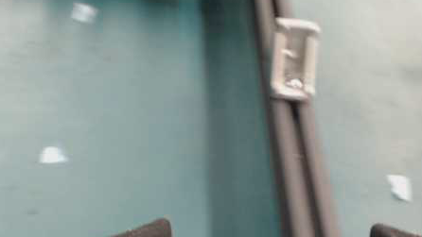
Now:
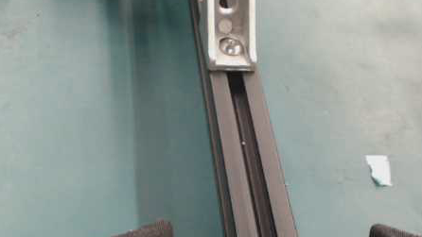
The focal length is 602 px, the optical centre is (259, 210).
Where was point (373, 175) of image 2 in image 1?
[394, 191]
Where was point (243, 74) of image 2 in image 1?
[299, 102]
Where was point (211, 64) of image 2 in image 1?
[273, 93]
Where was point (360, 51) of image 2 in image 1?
[389, 92]
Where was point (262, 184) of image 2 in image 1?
[311, 186]
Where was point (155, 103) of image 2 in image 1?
[223, 122]
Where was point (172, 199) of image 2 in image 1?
[236, 196]
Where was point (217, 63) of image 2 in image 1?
[278, 92]
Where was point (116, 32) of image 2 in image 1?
[192, 64]
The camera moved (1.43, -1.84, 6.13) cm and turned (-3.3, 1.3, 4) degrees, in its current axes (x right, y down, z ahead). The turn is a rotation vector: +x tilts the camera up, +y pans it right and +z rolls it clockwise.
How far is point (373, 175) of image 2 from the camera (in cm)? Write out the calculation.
Match in image 1: (394, 191)
Lens distortion: small
Corrected for the turn = (394, 191) rotated by (3.3, -1.3, -4) degrees = (377, 147)
Shift in y = 147 − 175 = -28 px
Pixels from centre = 147 − 210 = -63 px
Depth = (focal length × move down − pixels from centre × move ahead) ÷ shift = (602 × (-1.84) − (-63) × 6.13) ÷ (-28) = (-1107.68 − (-386.19)) ÷ (-28) = -721.49 ÷ (-28) = 25.8 cm
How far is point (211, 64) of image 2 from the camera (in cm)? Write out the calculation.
Match in image 1: (273, 93)
Lens distortion: small
Corrected for the turn = (273, 93) rotated by (3.3, -1.3, -4) degrees = (250, 56)
Shift in x = 250 − 211 = 39 px
Pixels from centre = 250 − 259 = -9 px
Depth = (focal length × move right − pixels from centre × move ahead) ÷ shift = (602 × 1.43 − (-9) × 6.13) ÷ 39 = (860.86 − (-55.17)) ÷ 39 = 916.03 ÷ 39 = 23.5 cm
